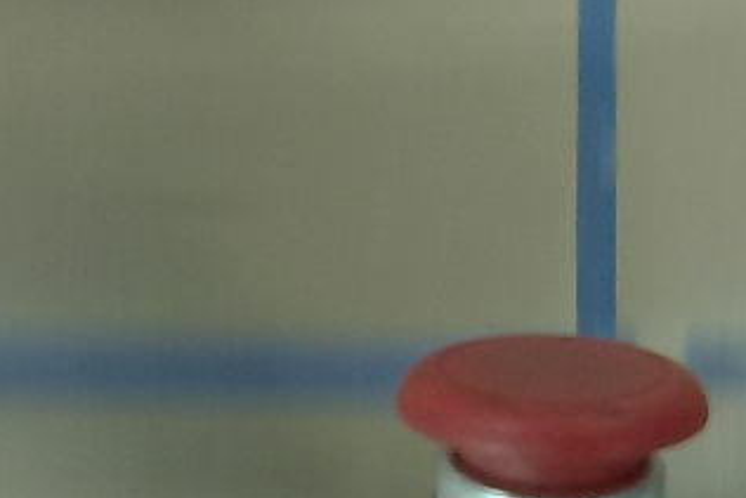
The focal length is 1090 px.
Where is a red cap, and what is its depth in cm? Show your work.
Pixel: (553, 418)
Edges: (402, 416), (707, 416)
Size in pixels = 707 − 402 = 305 px
True size ≈ 3.7 cm
Distance = focal length × true size / size in pixels = 1090 × 3.7 / 305 = 13.2 cm
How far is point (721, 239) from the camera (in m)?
0.28
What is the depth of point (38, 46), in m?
0.28
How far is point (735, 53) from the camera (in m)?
0.29
